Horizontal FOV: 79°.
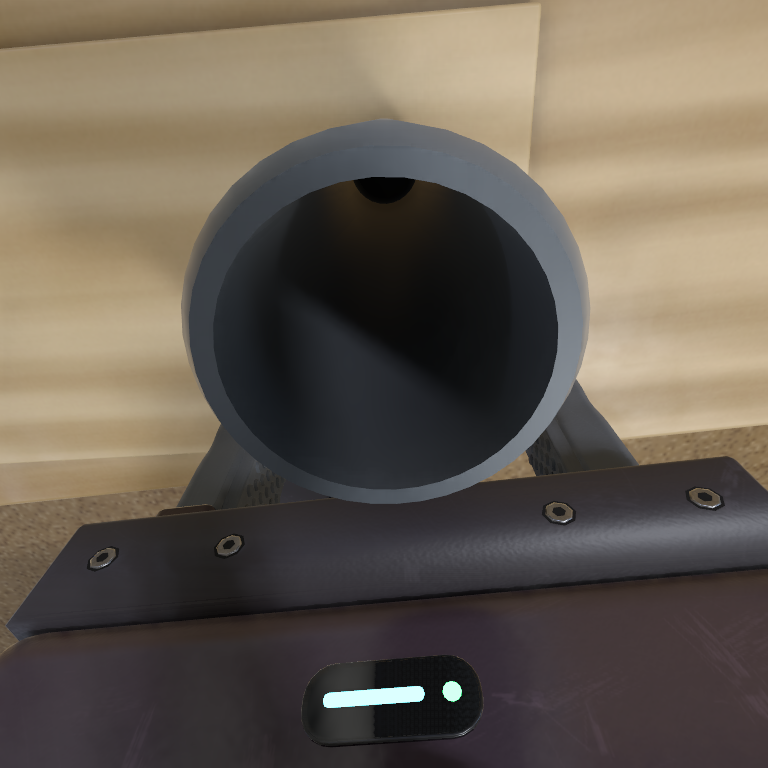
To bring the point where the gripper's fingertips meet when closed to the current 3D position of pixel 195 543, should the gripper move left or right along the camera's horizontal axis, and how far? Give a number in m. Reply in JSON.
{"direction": "left", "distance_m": 0.034}

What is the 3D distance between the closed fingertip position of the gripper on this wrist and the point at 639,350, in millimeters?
116

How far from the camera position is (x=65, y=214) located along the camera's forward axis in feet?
0.549

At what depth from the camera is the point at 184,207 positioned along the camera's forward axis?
166 millimetres

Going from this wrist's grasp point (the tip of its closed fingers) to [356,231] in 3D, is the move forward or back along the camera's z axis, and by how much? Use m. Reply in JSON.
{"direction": "back", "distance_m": 0.062}

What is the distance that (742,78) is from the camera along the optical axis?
155mm

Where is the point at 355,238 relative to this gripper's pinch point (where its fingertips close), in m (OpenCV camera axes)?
(-0.010, -0.025, -0.067)

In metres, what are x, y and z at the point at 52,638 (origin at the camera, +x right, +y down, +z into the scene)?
(-0.045, 0.034, 0.062)

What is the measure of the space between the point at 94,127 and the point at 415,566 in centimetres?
17.4

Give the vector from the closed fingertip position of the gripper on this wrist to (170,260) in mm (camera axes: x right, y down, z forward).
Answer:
(-85, -42, 12)

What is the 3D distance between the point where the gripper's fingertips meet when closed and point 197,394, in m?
0.097

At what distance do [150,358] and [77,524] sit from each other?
152.6 centimetres

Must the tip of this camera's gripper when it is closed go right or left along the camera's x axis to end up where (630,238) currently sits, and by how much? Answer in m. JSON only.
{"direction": "right", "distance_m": 0.092}

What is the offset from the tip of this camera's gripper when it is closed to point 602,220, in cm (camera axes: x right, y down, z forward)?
(7.9, -5.8, 1.3)

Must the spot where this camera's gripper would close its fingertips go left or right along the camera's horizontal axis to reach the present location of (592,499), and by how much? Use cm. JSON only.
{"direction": "right", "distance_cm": 2.7}

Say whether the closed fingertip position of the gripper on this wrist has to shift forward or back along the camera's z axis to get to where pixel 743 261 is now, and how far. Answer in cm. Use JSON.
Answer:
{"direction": "forward", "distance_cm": 2.1}

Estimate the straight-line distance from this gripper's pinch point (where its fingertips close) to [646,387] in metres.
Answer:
0.127

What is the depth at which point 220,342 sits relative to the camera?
0.097ft

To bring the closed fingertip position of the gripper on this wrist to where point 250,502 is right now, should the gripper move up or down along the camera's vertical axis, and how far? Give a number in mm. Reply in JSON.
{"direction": "down", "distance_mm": 32}

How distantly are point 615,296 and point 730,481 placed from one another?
0.460 feet
